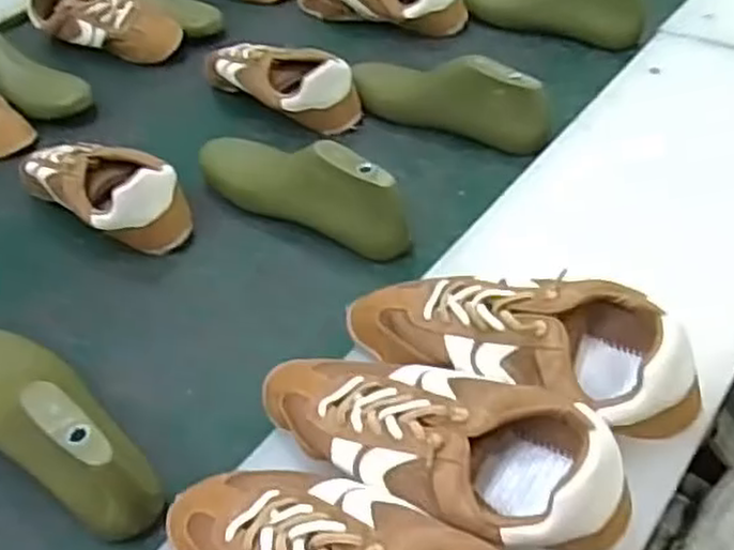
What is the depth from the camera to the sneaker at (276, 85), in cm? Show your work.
Opposite edges: (211, 52), (362, 118)
True size across the line of sight ~ 19.7 cm
Size in the image = sqrt((362 - 211)**2 + (118 - 52)**2) = 165 px
Focal length ~ 780 px
Distance = focal length * true size / size in the image = 780 * 19.7 / 165 = 93.1 cm
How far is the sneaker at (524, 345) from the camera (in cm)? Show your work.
Opposite edges: (352, 301), (701, 409)
True size across the line of sight ~ 25.7 cm
Size in the image = sqrt((701 - 352)**2 + (409 - 301)**2) = 365 px
Distance = focal length * true size / size in the image = 780 * 25.7 / 365 = 54.9 cm
